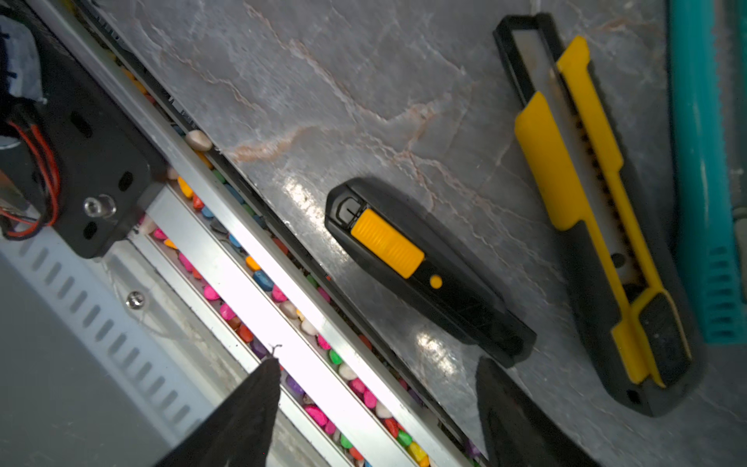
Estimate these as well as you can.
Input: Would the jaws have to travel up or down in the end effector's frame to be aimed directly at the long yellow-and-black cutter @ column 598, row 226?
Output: up
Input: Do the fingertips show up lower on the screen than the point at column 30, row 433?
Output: no
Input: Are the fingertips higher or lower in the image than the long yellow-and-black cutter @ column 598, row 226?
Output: lower
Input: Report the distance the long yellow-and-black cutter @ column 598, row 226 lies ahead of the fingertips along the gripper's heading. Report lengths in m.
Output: 0.029 m
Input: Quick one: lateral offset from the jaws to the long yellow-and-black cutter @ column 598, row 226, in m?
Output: 0.086 m right
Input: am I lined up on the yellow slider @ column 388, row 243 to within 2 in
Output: yes
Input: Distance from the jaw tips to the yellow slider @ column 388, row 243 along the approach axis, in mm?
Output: 34 mm
